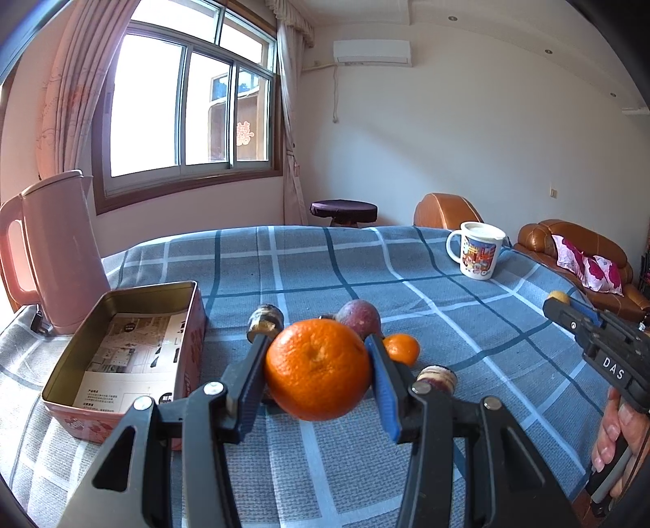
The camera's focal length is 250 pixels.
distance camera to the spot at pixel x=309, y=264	445 mm
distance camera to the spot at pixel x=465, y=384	202 mm
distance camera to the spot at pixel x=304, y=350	94 mm
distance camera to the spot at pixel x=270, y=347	103 mm
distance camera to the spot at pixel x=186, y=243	425 mm
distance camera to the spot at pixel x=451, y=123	1865 mm
